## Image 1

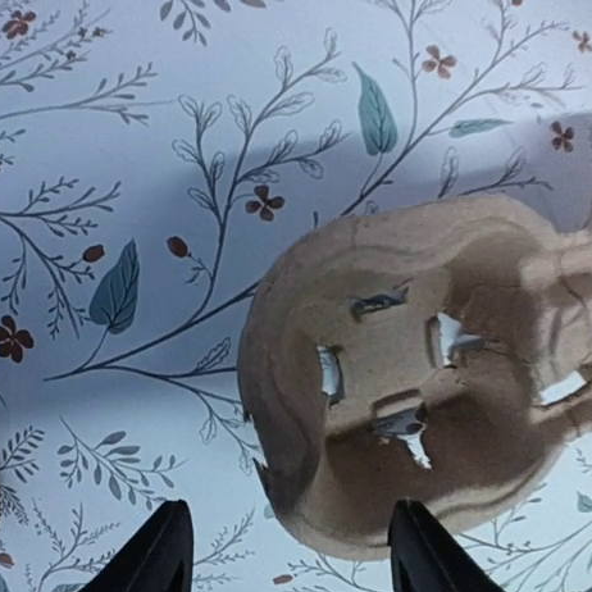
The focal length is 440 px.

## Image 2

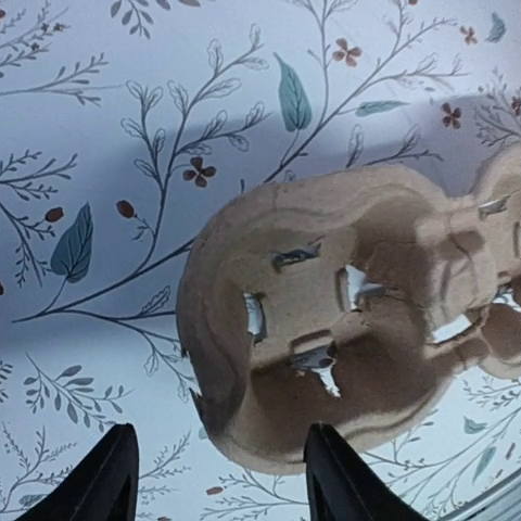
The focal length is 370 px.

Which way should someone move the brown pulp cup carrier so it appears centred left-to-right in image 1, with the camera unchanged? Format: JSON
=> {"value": "left"}
